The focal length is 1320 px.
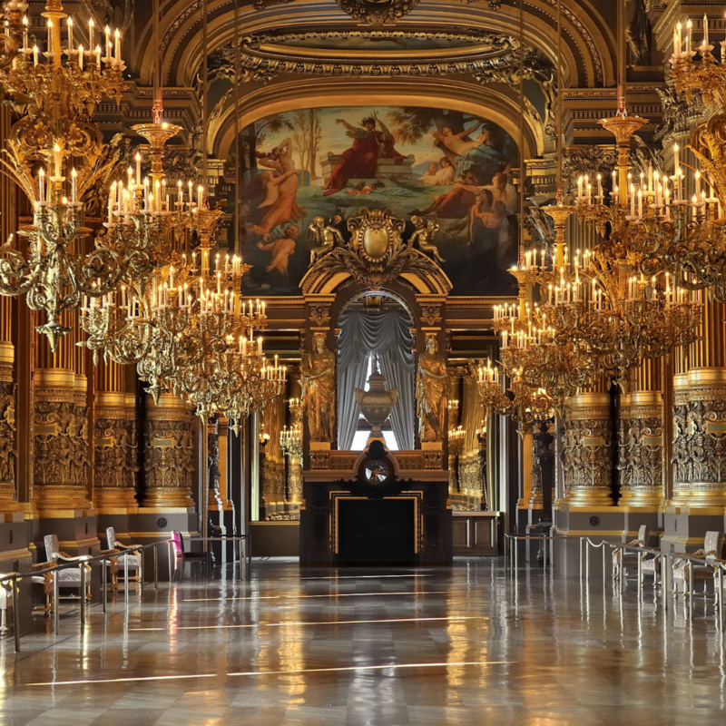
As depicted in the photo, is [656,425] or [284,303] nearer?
[656,425]

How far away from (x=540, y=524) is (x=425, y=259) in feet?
23.8

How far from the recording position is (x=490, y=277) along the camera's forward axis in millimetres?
33531

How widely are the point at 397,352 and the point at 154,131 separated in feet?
81.3

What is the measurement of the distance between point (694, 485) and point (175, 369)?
789 cm

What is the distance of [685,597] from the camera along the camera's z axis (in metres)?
18.4

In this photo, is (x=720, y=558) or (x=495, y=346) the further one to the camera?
(x=495, y=346)

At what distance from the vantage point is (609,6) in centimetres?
2472

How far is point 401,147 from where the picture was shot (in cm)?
3319

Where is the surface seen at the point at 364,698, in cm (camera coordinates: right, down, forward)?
(1, 268, 1059)

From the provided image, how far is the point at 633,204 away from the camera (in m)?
13.1

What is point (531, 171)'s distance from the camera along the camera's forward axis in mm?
30047

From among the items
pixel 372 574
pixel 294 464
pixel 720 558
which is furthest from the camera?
pixel 294 464

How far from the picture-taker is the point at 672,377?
75.7 feet

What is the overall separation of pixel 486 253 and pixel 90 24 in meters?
24.1

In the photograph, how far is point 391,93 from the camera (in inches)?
1225

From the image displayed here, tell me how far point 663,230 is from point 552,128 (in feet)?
54.8

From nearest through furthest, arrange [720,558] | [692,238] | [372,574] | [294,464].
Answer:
[692,238] < [720,558] < [372,574] < [294,464]

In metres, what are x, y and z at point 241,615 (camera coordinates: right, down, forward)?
(-1.61, 3.37, 17.62)

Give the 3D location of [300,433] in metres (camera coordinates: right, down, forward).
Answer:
(-2.01, 2.28, 42.84)

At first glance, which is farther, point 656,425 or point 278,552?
point 278,552

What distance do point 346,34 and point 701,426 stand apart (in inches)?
510

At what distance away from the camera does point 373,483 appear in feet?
109
